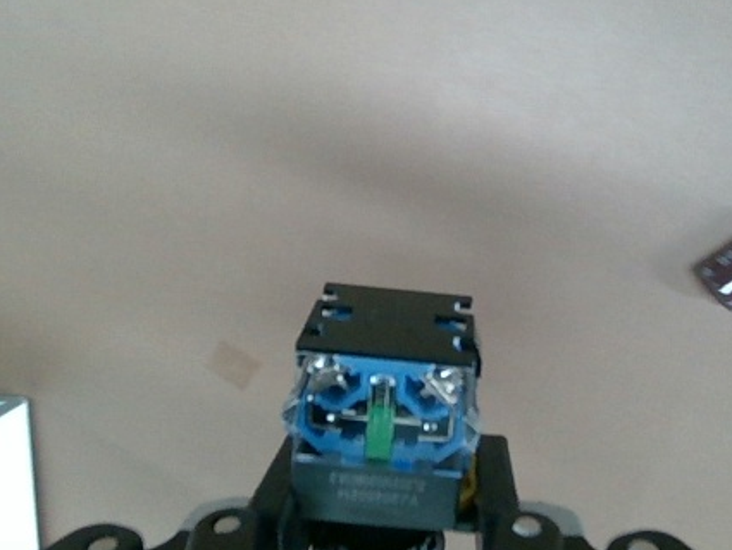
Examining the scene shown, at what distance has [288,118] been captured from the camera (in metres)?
0.394

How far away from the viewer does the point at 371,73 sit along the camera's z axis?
1.243 feet

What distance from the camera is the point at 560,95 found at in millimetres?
362

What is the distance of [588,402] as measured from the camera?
403 mm

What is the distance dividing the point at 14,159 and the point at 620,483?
1.404 feet

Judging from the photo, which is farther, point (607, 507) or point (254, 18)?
point (607, 507)

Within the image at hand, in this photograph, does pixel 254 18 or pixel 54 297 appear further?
pixel 54 297

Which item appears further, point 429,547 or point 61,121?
point 61,121

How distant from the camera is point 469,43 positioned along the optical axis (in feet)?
1.196

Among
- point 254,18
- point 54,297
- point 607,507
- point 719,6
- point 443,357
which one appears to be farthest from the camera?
point 54,297

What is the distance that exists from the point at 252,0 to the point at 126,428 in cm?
28.5

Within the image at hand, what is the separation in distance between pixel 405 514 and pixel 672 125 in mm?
306

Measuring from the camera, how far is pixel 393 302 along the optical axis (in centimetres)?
14.4

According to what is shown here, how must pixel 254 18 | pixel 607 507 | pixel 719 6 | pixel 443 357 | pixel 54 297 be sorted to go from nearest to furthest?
1. pixel 443 357
2. pixel 719 6
3. pixel 254 18
4. pixel 607 507
5. pixel 54 297

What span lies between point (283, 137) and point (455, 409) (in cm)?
29.9

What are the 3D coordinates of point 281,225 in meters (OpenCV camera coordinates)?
(-0.050, -0.031, 0.411)

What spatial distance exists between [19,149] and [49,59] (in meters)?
0.059

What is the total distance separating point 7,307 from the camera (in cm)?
45.8

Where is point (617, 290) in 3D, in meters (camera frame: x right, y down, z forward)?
(0.149, 0.009, 0.383)

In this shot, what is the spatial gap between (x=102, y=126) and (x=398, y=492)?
0.356 meters

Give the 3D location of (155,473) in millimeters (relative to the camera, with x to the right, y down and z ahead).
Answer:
(-138, 131, 469)

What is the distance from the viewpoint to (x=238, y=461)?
1.496 ft

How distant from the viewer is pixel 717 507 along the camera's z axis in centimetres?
40.5
